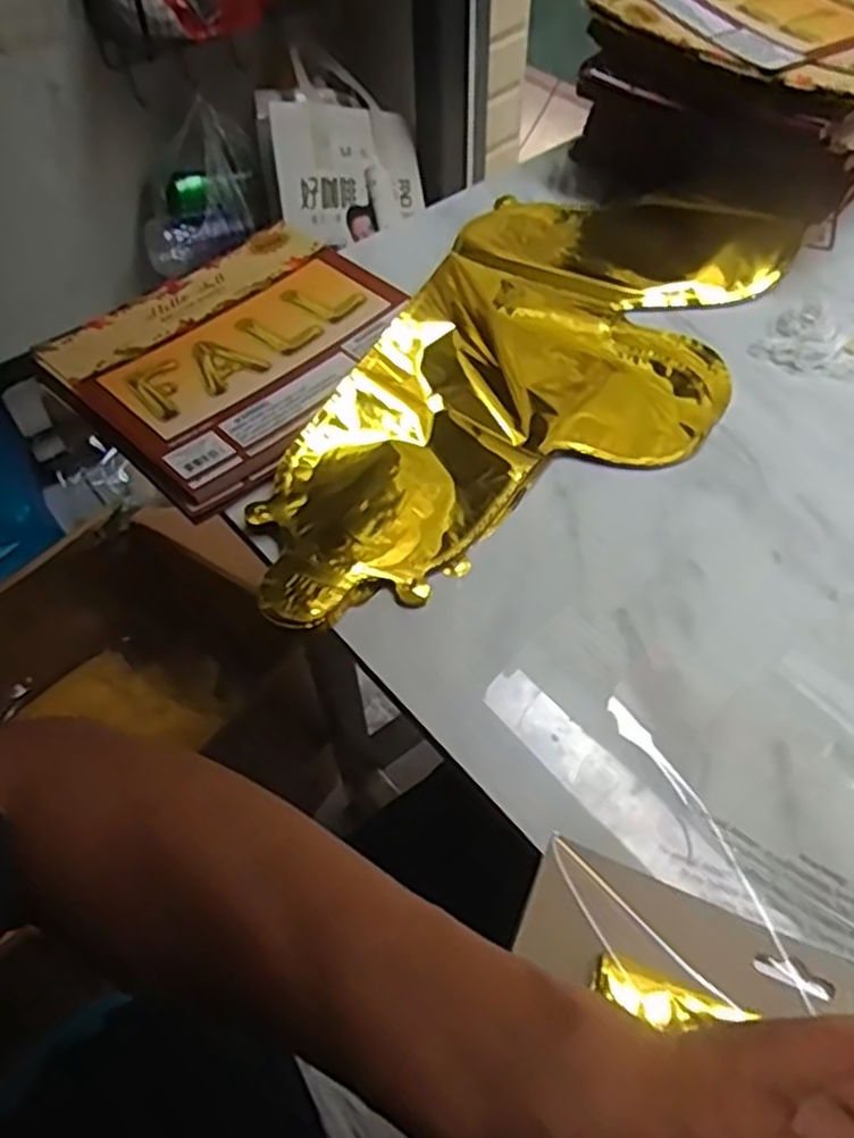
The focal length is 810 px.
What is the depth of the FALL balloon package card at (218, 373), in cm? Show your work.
Endpoints: (332, 250), (132, 466)
Real size ≈ 17.7 cm
Size in the image = √((332 - 132)² + (466 - 250)²) = 294 px
Depth = focal length × real size / size in the image = 810 × 17.7 / 294 = 48.8 cm
